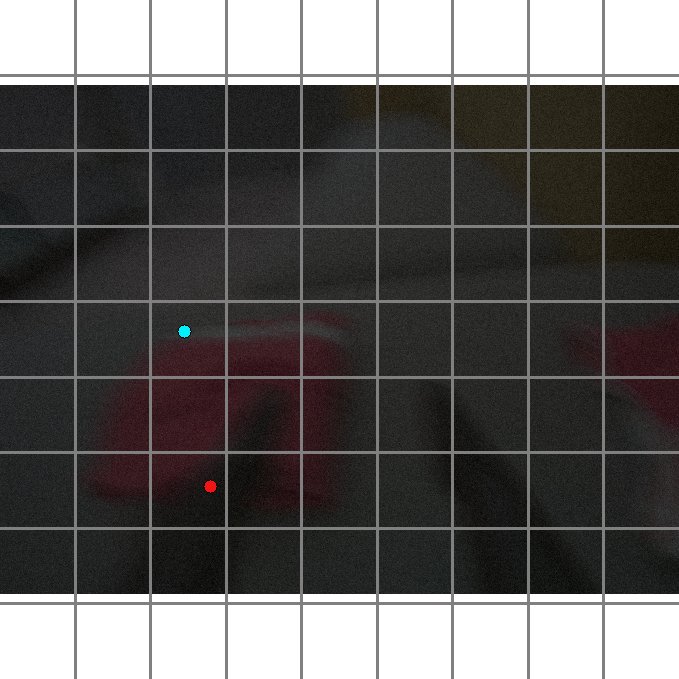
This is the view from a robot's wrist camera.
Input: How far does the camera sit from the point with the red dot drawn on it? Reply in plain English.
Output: I'd estimate 0.2 feet.
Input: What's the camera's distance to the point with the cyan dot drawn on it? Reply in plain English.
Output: I'd estimate 1.3 feet.
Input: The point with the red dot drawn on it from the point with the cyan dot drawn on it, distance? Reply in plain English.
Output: Close to 1.2 feet.
